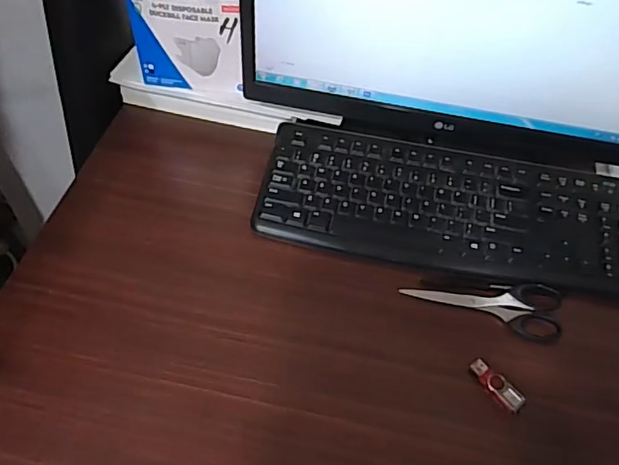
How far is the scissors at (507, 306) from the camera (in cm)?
52.8
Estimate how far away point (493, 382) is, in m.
0.468
